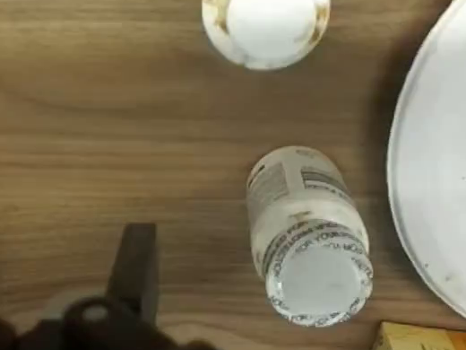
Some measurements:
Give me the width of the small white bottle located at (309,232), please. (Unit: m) About 0.043 metres across.
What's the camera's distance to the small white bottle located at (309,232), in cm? It's 23.4 centimetres away.
